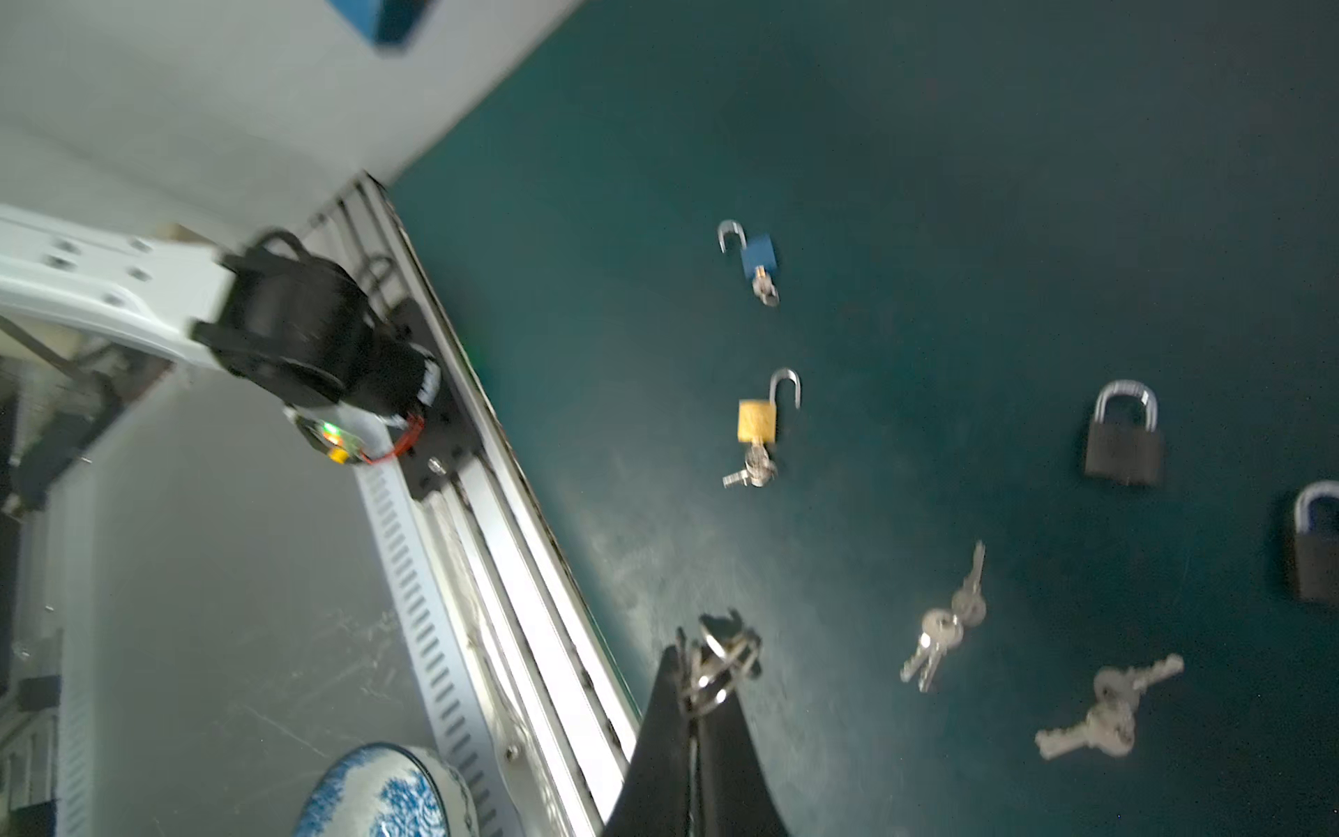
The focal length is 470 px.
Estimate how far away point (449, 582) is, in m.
0.356
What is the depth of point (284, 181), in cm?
53.8
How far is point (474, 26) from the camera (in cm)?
53.5
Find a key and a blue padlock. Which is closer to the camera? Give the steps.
Key: pixel (941, 629), depth ≈ 25.2 cm
Blue padlock: pixel (755, 251), depth ≈ 35.4 cm
Depths: 25.2 < 35.4
Closer to the camera: key
